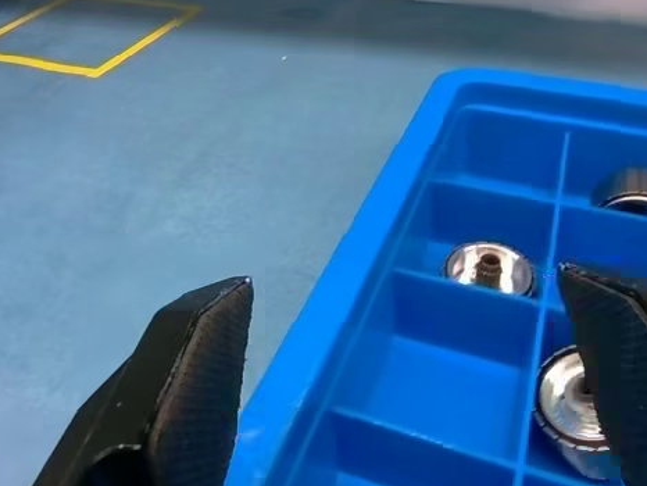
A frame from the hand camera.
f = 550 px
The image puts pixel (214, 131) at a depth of 17.9 inches.
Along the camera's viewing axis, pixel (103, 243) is 14.1 inches out.
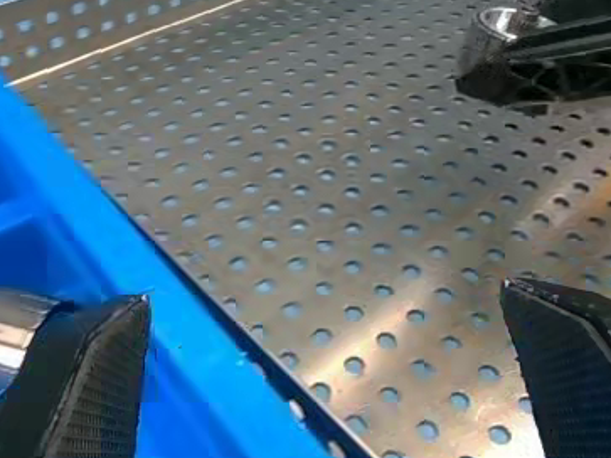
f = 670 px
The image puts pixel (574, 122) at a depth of 12.6 inches.
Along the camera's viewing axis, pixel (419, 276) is 9.6 inches out.
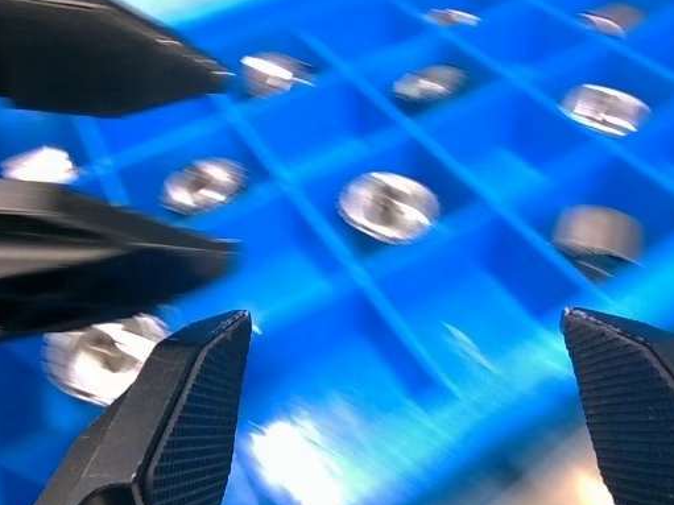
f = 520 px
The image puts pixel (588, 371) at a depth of 3.7 inches.
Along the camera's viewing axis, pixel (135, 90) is 5.5 inches out.
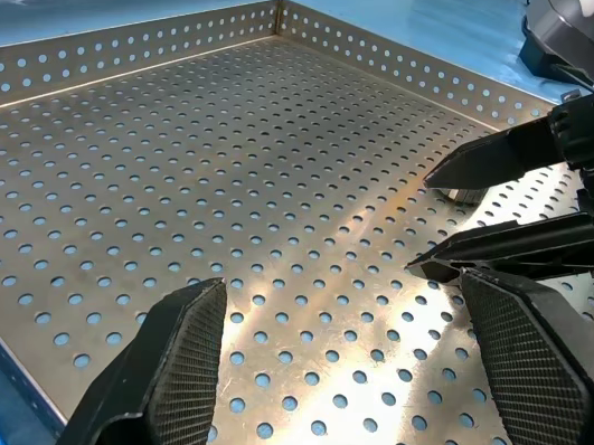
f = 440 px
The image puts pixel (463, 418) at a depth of 7.3 inches.
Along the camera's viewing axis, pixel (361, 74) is 18.7 inches out.
